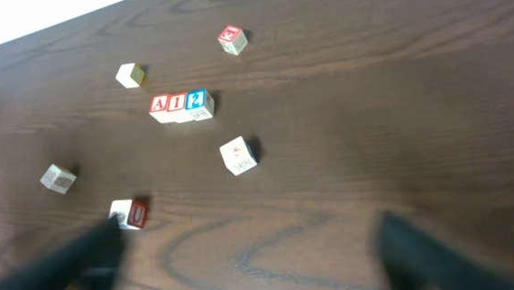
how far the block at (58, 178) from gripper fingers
Distance from the claw tips to the block at (58, 178) is estimated at 17.3 inches.

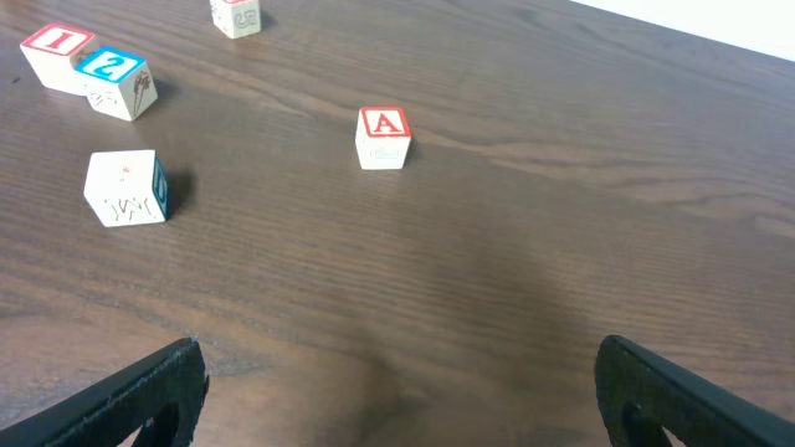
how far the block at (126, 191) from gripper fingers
Distance from the claw tips to the block at (126, 191) is estimated at 7.1 inches.

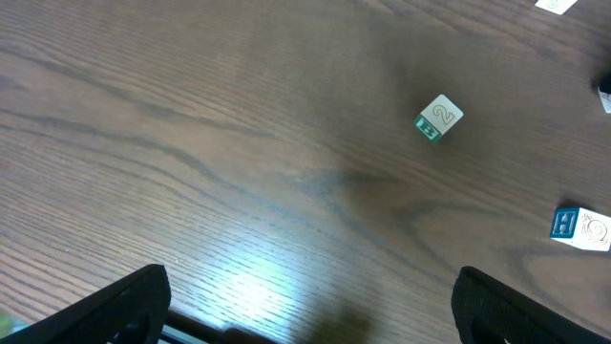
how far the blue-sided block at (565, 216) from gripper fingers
Distance from the claw tips to the blue-sided block at (565, 216) is estimated at 12.2 inches.

